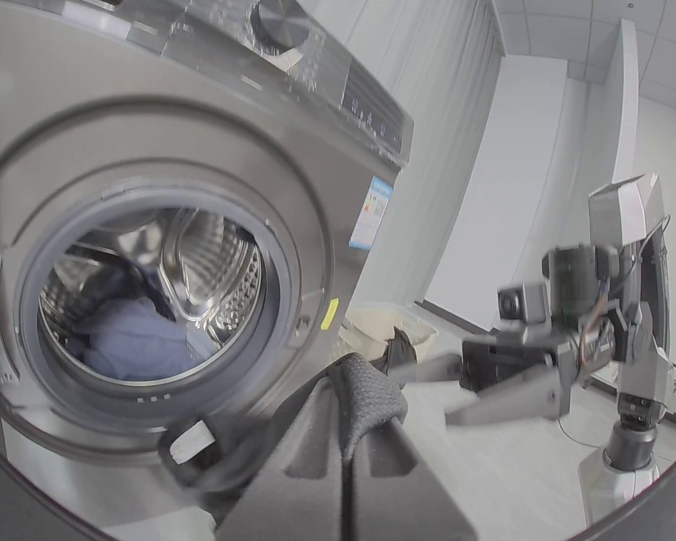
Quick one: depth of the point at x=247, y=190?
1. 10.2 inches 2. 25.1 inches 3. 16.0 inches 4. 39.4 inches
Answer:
1
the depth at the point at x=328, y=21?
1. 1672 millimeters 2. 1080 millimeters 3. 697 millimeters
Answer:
3
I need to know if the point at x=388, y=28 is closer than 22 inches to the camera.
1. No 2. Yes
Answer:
1
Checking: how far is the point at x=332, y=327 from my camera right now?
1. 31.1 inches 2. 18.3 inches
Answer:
2
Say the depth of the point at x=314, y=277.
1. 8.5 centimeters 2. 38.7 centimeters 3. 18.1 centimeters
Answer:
2
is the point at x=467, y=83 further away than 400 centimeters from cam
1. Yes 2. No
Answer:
2
